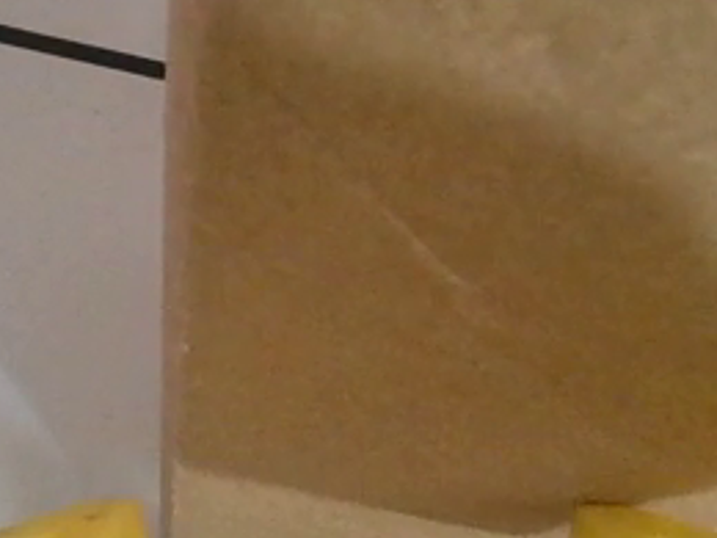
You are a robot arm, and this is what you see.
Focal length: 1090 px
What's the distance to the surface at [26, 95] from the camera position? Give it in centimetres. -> 18.1
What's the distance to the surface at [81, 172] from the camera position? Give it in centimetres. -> 17.7
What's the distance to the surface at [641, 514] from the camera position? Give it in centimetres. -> 9.1
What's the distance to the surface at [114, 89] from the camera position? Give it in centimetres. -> 18.5
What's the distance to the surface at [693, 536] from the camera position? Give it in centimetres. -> 8.6
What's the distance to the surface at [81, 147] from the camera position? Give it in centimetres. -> 17.8
